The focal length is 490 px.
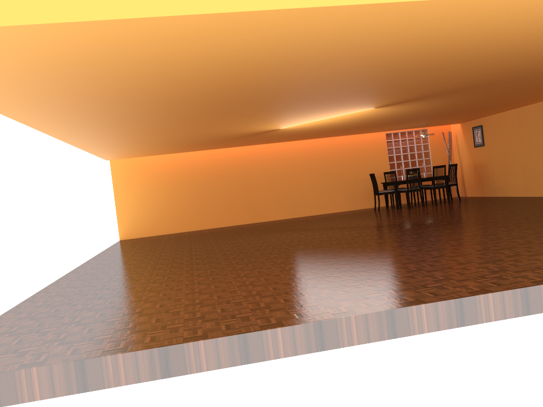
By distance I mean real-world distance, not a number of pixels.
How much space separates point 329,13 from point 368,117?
17.8ft

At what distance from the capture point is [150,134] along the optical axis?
6998 millimetres

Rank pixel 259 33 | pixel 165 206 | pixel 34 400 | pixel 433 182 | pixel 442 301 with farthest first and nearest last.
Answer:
pixel 165 206 → pixel 433 182 → pixel 259 33 → pixel 442 301 → pixel 34 400

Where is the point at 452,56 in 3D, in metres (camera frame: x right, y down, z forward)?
(1.58, -1.29, 4.29)

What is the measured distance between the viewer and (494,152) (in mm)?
10356

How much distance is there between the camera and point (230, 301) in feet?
11.3

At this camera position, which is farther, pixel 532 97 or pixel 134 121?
pixel 532 97

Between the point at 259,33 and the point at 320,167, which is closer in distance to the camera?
the point at 259,33

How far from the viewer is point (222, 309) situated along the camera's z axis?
10.6 ft

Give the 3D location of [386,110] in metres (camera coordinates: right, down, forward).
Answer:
(1.76, -1.41, 7.50)

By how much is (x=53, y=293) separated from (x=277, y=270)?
84.6 inches

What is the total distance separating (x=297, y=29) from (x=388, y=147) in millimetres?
9019

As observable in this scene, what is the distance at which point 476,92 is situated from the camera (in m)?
6.64

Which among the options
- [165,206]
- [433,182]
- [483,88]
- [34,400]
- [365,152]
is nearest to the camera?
[34,400]

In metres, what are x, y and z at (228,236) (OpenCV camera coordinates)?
(-0.74, 0.57, 8.53)

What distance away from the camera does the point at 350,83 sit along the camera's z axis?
4.96 metres

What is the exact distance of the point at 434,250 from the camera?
4.57 meters

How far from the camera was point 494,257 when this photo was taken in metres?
3.93

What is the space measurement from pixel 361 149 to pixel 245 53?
8.41 metres

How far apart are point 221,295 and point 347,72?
2.28 metres

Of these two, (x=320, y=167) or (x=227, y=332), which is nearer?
(x=227, y=332)

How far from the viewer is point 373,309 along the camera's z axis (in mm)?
2807

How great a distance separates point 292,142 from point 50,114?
7.04 metres
